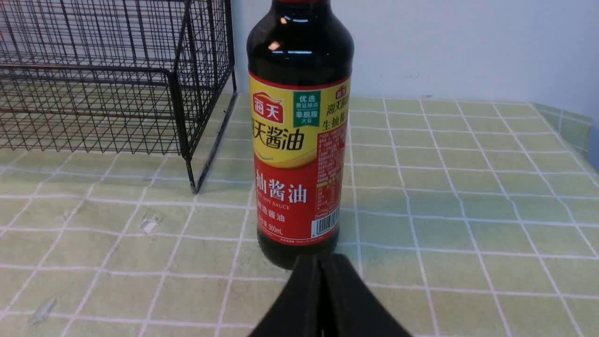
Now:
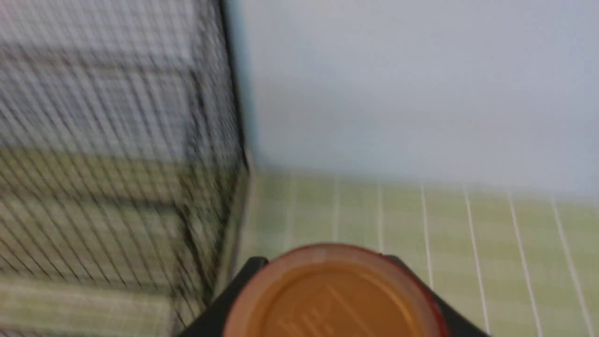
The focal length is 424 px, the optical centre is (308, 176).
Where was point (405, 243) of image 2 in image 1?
[370, 128]
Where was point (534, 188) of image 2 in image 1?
[473, 95]
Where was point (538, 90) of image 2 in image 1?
out of view
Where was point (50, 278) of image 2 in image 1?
[60, 149]
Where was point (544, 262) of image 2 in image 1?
[487, 136]
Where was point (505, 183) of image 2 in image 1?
[449, 91]
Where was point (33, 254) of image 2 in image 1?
[45, 137]
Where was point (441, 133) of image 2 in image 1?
[390, 37]
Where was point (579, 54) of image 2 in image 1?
out of view
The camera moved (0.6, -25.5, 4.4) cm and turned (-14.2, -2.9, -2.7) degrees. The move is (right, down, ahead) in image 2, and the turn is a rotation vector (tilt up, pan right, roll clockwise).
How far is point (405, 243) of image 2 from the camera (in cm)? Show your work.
Match in image 1: (370, 128)
Lens distortion: small
With the camera's turn undone = (370, 128) rotated by (14.2, 2.9, 2.7) degrees = (402, 19)
Disparity in y = 19 - 243 = -224 px
Pixels from centre = 19 - 176 = -157 px
Depth = (focal length * move down - pixels from centre * move ahead) / disparity = (424 * (-25.5) - (-157) * 4.4) / (-224) = (-10812 - (-690.8)) / (-224) = -10121.2 / (-224) = 45.2 cm
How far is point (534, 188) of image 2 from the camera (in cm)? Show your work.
Match in image 1: (473, 95)
Lens distortion: small
With the camera's turn undone = (473, 95) rotated by (14.2, 2.9, 2.7) degrees = (520, -16)
Disparity in y = -16 - 188 = -204 px
Pixels from centre = -16 - 176 = -192 px
Depth = (focal length * move down - pixels from centre * move ahead) / disparity = (424 * (-25.5) - (-192) * 4.4) / (-204) = (-10812 - (-844.8)) / (-204) = -9967.2 / (-204) = 48.9 cm
